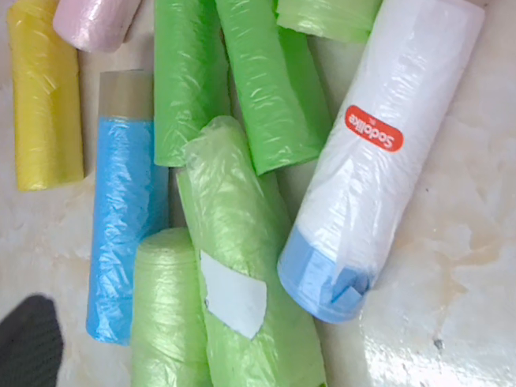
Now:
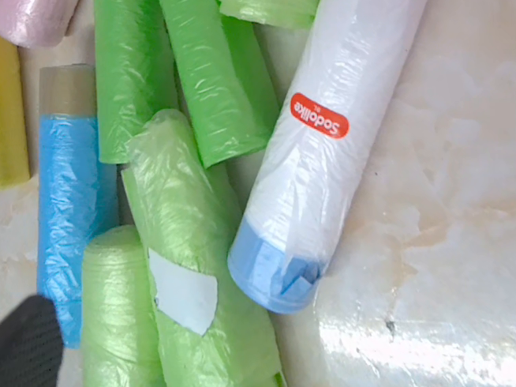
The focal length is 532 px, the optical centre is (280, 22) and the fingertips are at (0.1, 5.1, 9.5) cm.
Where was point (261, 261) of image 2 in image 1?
[311, 269]
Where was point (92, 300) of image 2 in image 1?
[143, 298]
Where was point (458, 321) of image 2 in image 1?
[509, 343]
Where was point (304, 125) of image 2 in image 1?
[358, 137]
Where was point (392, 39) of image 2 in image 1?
[449, 56]
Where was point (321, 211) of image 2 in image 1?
[373, 223]
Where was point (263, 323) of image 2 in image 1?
[310, 332]
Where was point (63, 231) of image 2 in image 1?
[117, 229]
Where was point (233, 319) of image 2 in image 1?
[282, 325]
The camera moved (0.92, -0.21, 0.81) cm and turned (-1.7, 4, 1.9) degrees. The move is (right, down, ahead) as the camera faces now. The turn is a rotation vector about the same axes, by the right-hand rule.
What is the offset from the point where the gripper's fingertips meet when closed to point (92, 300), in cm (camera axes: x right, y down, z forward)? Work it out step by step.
Same point in image 1: (143, 298)
Lens distortion: small
With the camera's turn undone = (143, 298) rotated by (1.7, -4, -1.9) degrees = (114, 289)
Parallax in x = 114 - 92 = 22 px
Pixels from centre = 114 - 280 = -166 px
Depth = (focal length × move right - pixels from centre × move ahead) / parallax = (532 × 0.92 - (-166) × 0.81) / 22 = (489.44 - (-134.46)) / 22 = 623.9 / 22 = 28.4 cm
Right of the camera ≈ -10.0 cm
Down from the camera ≈ 13.8 cm
Offset = (right, down, depth) - fingertips = (-10.0, 13.8, 28.4) - (0.1, 5.1, 9.5) = (-10.1, 8.7, 18.9) cm
Would closing now pinch that exact spot? no
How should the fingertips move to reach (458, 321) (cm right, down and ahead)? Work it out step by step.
Same point in image 1: (509, 343)
Lens distortion: small
With the camera's turn undone = (509, 343) rotated by (1.7, -4, -1.9) degrees = (472, 307)
Parallax in x = 472 - 458 = 14 px
Pixels from centre = 472 - 280 = 192 px
Depth = (focal length × move right - pixels from centre × move ahead) / parallax = (532 × 0.92 - 192 × 0.81) / 14 = (489.44 - 155.52) / 14 = 333.92 / 14 = 23.9 cm
Right of the camera ≈ 8.0 cm
Down from the camera ≈ 12.6 cm
Offset = (right, down, depth) - fingertips = (8.0, 12.6, 23.9) - (0.1, 5.1, 9.5) = (7.9, 7.5, 14.4) cm
Would closing now pinch that exact spot? no
